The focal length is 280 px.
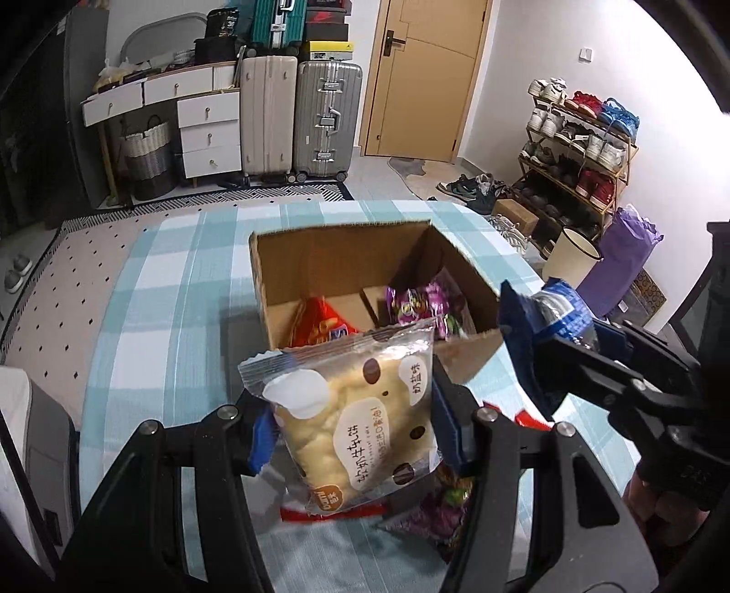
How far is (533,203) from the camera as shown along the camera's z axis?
140.0cm

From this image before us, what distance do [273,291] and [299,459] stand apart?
24.2cm

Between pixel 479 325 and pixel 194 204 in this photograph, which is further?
pixel 194 204

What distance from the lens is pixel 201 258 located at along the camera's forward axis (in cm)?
36.8

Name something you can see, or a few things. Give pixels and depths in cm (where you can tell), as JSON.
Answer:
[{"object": "desk", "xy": [151, 292], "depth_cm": 30.7}, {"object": "red packet", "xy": [320, 326]}, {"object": "clear bread pack", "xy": [361, 420]}, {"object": "box", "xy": [338, 256], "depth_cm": 30.2}, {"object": "blue pack", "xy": [548, 310]}]

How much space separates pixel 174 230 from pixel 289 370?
45.8cm

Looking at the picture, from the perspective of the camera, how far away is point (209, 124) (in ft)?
3.812

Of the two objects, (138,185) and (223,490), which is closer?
(223,490)

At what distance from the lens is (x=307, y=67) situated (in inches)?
44.59

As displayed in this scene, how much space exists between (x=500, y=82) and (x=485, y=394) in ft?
8.098

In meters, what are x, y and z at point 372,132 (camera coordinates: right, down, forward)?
(0.116, -1.230, 1.983)

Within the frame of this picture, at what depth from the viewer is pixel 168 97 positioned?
36.89 inches

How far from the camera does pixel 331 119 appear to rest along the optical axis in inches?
53.69

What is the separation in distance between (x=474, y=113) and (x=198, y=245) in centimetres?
255.1

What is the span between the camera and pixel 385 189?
1.689m

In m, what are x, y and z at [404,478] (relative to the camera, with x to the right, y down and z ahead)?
(0.020, 0.081, 0.098)

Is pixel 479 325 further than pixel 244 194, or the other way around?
pixel 244 194

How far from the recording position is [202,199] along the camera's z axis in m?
1.345
